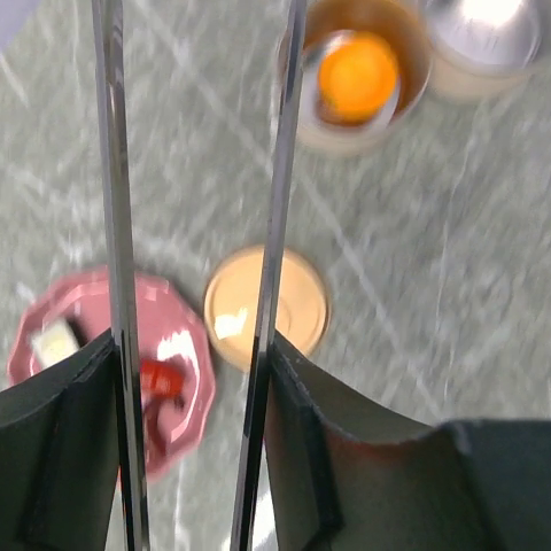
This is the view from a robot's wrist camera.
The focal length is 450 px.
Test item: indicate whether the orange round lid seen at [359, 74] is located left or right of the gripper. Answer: right
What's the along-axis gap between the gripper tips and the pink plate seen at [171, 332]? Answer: about 0.140 metres
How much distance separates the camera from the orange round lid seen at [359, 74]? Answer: about 0.365 metres
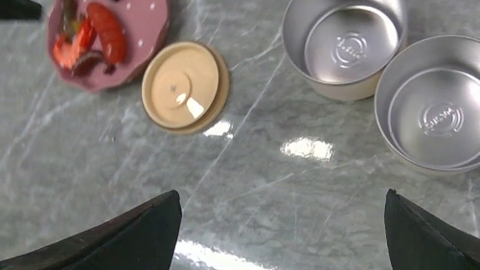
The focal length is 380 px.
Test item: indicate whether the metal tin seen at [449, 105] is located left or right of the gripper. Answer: right
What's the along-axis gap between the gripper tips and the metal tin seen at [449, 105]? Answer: about 0.185 metres
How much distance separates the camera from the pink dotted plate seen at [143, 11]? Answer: about 0.484 metres
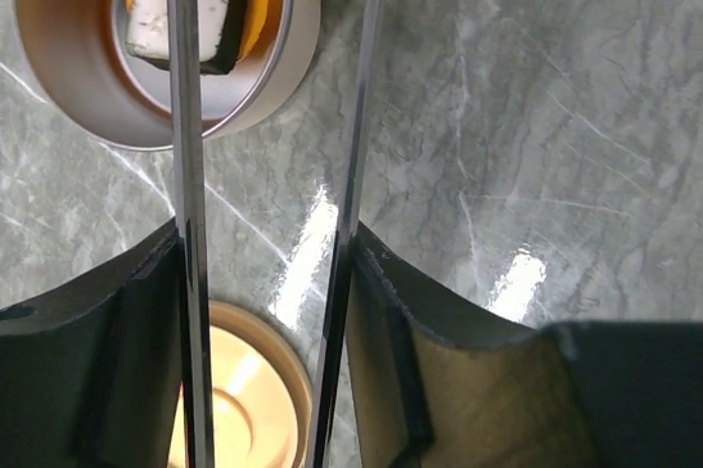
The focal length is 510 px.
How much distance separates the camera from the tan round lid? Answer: about 0.259 metres
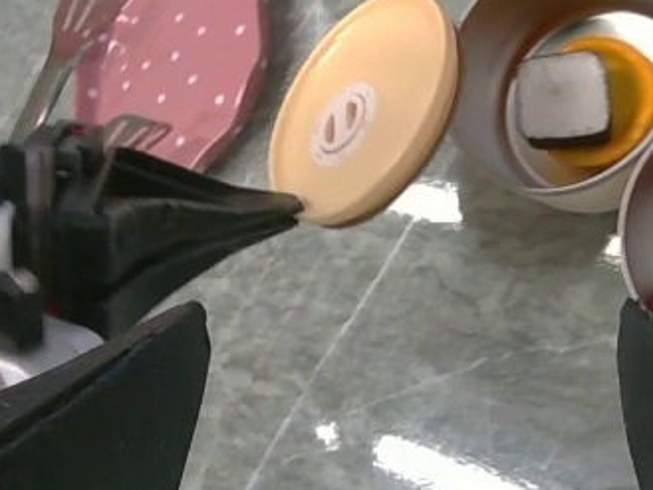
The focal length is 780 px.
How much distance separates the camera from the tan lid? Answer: about 0.353 metres
